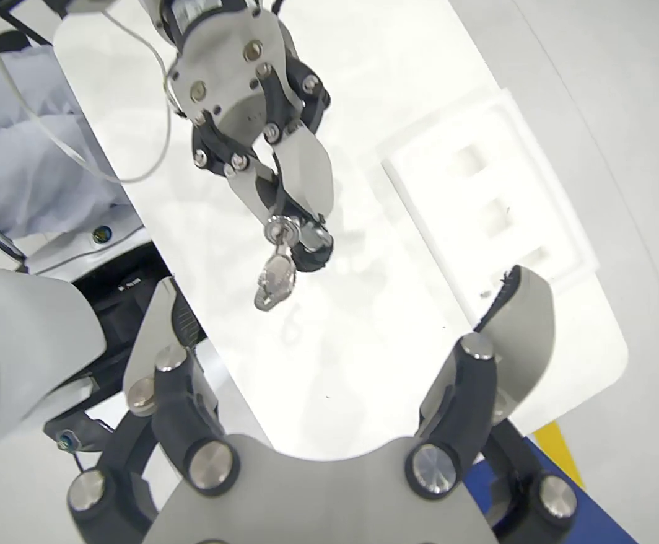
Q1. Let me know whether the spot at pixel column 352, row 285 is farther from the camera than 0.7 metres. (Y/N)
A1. N

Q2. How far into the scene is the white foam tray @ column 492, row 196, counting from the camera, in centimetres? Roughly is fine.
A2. 43

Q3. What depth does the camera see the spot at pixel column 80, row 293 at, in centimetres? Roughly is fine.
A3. 48

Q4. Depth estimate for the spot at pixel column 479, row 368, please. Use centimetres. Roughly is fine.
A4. 7

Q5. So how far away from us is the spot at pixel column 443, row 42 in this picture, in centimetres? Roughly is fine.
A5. 44

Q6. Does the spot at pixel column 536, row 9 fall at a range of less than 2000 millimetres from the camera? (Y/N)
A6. Y

